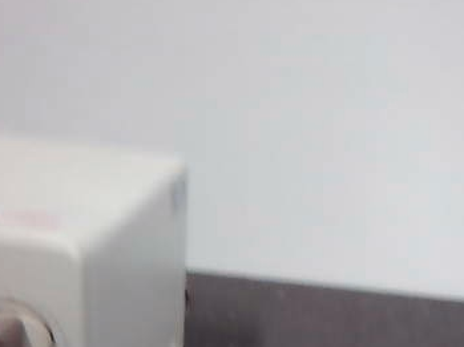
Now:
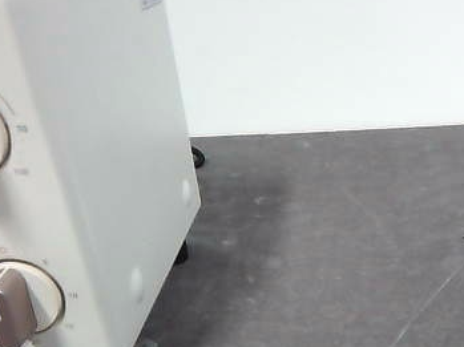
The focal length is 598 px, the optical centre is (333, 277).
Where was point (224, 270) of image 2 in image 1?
out of view
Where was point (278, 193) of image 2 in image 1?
[251, 344]
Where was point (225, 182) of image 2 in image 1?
[203, 325]
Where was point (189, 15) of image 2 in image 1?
[198, 168]
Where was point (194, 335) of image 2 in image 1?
out of view
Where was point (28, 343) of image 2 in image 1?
out of view
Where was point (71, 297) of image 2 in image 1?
out of view
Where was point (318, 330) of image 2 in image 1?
out of view
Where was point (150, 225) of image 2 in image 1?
out of view
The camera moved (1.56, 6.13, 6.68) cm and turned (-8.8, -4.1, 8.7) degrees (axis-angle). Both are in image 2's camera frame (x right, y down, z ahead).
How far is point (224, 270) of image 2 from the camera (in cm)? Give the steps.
Same point in image 1: out of view, so can't triangulate
Depth ~ 44.0 cm
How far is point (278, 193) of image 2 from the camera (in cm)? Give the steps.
Same point in image 1: (251, 344)
Lens distortion: small
With the camera's turn undone = (251, 344) rotated by (8.8, 4.1, -8.7) degrees = (299, 260)
Shift in y = 260 - 193 = 67 px
Pixels from centre = 260 - 277 = -17 px
Depth = (focal length * move down - pixels from centre * move ahead) / shift = (598 * 6.13 - (-17) * 6.68) / 67 = (3665.74 - (-113.56)) / 67 = 3779.3 / 67 = 56.4 cm
